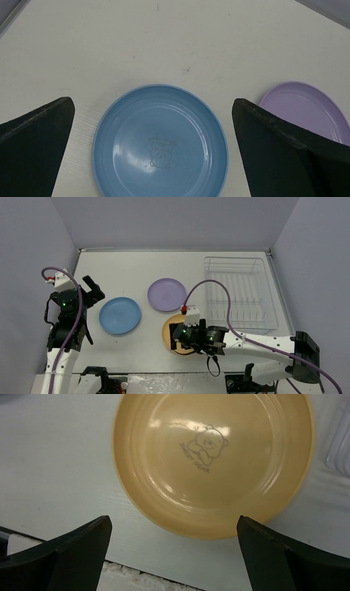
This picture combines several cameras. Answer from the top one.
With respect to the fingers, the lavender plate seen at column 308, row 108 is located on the right.
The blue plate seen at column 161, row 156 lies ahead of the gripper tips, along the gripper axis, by 73 mm.
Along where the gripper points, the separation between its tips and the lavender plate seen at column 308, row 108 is 183 mm.
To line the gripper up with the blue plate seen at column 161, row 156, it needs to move 3 mm right.
